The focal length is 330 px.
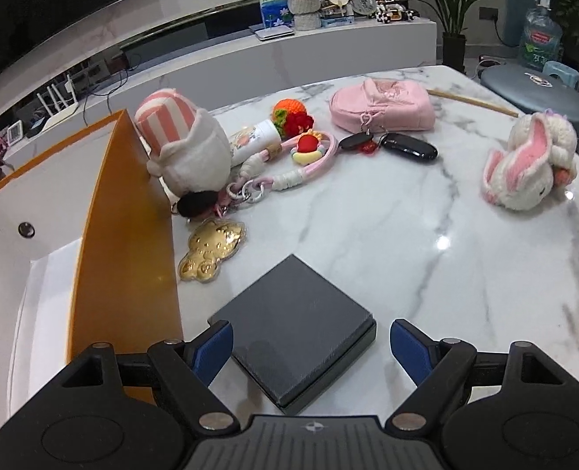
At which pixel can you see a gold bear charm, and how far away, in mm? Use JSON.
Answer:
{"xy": [210, 249], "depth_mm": 265}

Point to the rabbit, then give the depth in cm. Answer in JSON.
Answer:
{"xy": [527, 169], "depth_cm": 20.3}

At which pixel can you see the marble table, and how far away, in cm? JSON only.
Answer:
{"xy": [421, 240], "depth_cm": 24.1}

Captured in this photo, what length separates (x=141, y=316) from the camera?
0.165 metres

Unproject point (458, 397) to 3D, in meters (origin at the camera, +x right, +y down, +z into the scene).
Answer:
(0.044, 0.043, 0.071)

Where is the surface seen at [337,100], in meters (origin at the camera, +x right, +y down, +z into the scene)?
(0.055, -0.161, 0.366)

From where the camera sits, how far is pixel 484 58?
147.6cm

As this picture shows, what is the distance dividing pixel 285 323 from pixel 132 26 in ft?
5.168

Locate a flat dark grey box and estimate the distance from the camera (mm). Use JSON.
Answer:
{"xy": [294, 331], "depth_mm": 173}

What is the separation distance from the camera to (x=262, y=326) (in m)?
0.178

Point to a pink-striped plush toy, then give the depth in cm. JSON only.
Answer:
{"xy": [184, 148], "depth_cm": 25.9}

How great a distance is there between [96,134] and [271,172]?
7.17 inches

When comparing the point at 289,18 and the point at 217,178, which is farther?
the point at 289,18

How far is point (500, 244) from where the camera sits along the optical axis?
224 mm

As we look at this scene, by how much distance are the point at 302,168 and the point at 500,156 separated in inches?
7.86

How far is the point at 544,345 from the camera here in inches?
6.33

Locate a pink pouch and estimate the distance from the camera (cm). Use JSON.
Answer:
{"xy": [382, 103], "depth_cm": 33.2}

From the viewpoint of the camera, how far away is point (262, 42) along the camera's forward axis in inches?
46.51

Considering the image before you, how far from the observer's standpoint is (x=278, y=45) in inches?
46.49

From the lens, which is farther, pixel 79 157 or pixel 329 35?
pixel 329 35

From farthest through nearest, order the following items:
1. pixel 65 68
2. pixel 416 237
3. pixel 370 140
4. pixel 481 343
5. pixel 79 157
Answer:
pixel 65 68 > pixel 370 140 > pixel 79 157 > pixel 416 237 > pixel 481 343

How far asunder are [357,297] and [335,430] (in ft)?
0.554

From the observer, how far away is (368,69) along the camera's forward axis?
4.358ft
